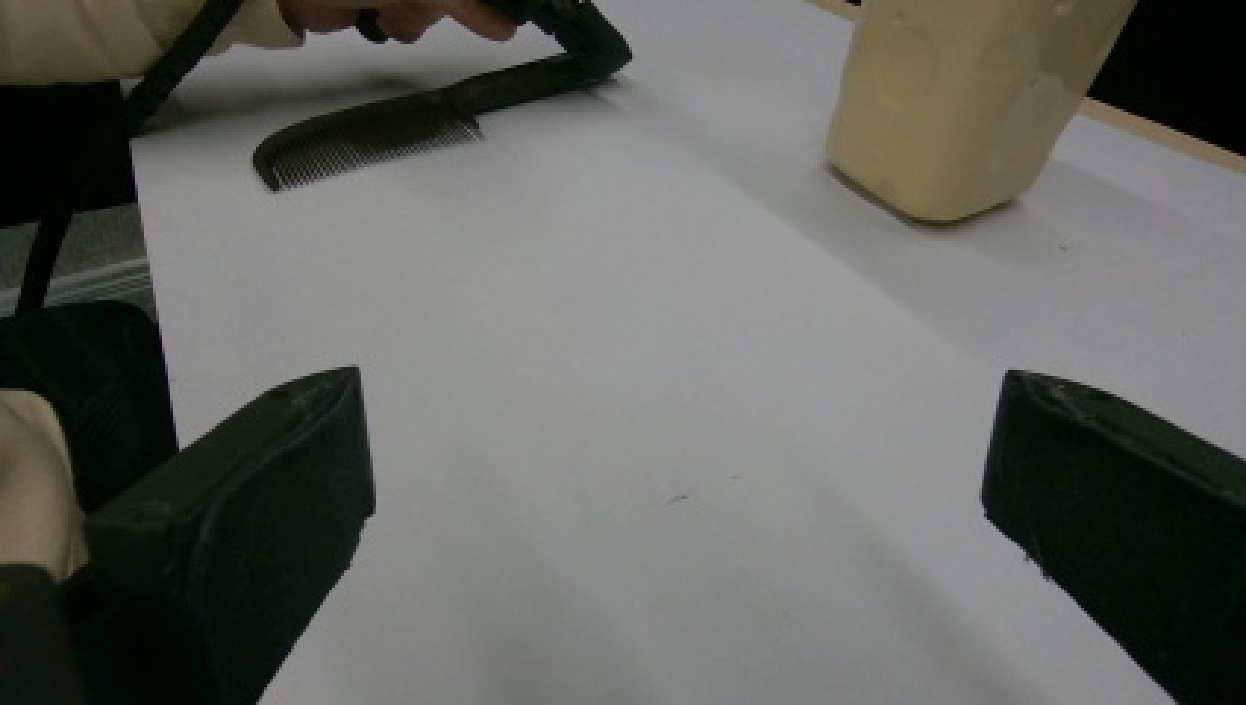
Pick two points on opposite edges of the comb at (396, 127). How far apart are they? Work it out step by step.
True span: about 19.1 cm
Edge pixels: (253, 165), (595, 76)
Apparent span = sqrt((595 - 253)^2 + (165 - 76)^2) = 353 px
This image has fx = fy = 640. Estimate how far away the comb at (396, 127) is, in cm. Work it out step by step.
Distance from the camera = focal length * true span / apparent span = 640 * 19.1 / 353 = 34.6 cm
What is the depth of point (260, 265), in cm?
25.3
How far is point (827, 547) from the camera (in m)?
0.173
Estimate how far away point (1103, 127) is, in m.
0.379
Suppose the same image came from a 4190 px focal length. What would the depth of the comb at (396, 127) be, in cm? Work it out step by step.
Distance from the camera = focal length * true span / apparent span = 4190 * 19.1 / 353 = 226.7 cm
